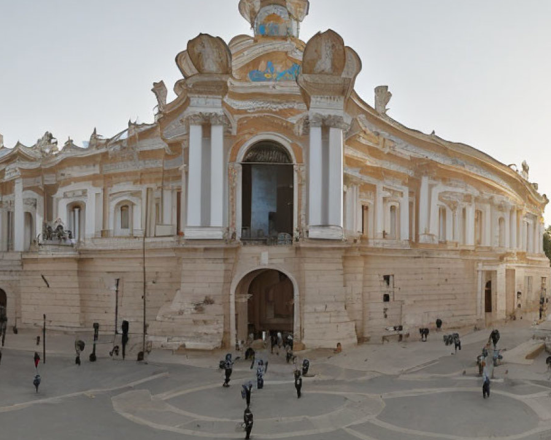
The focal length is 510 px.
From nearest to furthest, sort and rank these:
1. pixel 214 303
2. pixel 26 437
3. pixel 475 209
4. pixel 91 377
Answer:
pixel 26 437, pixel 91 377, pixel 214 303, pixel 475 209

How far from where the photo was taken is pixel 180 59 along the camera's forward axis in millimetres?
26138

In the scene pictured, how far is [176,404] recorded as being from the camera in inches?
632

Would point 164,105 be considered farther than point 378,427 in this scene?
Yes

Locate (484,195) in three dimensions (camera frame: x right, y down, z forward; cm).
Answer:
(1685, -200, 4119)

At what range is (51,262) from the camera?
3029cm

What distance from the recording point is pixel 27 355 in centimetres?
2393

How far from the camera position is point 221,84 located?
79.8 ft

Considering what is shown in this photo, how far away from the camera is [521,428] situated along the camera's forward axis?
13.9 m

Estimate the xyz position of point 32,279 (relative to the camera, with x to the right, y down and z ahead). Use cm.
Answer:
(-1449, 357, 3088)

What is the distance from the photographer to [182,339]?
23.2m

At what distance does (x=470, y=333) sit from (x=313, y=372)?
1635cm

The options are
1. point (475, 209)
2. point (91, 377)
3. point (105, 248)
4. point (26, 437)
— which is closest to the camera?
point (26, 437)

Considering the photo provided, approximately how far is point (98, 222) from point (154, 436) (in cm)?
2152

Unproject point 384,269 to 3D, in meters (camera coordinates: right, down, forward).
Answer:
(6.24, 2.86, 29.29)

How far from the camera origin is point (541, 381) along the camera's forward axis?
18423 mm

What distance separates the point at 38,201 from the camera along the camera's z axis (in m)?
35.0

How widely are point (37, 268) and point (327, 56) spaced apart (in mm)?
20641

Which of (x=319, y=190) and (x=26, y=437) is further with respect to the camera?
(x=319, y=190)

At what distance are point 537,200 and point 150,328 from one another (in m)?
46.0

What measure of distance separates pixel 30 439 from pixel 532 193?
5092cm

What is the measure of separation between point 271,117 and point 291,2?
35.9 feet

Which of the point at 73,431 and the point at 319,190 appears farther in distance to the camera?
the point at 319,190
